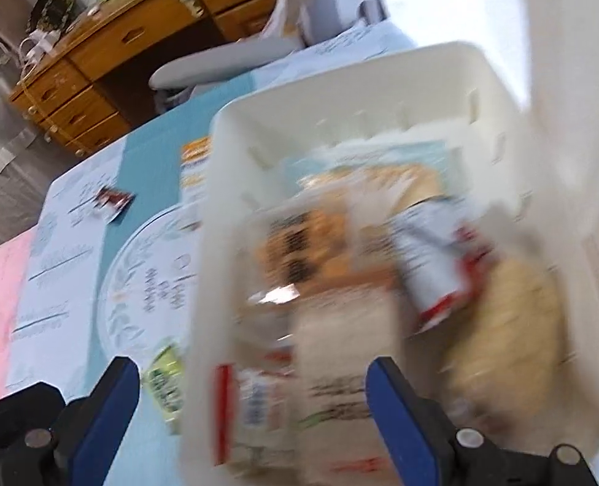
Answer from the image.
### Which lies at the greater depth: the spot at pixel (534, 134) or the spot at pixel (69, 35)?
The spot at pixel (69, 35)

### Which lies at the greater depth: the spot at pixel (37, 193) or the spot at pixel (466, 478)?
The spot at pixel (37, 193)

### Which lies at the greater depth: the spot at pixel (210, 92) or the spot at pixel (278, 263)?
The spot at pixel (210, 92)

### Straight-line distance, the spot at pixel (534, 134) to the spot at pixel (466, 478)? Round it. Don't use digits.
Twenty-two centimetres

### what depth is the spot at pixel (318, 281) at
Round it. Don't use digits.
Twenty-three centimetres

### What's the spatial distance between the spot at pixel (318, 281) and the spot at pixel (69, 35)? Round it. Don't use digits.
One hundred forty-two centimetres

